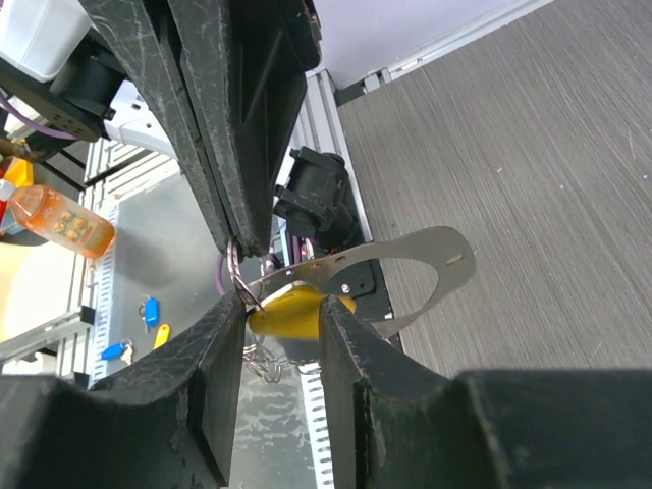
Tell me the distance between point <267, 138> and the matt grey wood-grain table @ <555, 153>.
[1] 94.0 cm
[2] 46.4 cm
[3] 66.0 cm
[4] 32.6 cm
2
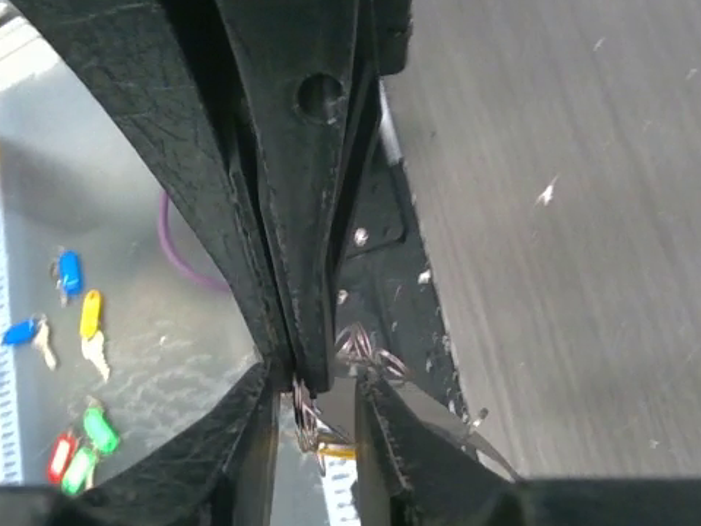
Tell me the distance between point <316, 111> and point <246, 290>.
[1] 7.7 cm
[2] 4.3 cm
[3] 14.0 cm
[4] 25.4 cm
2
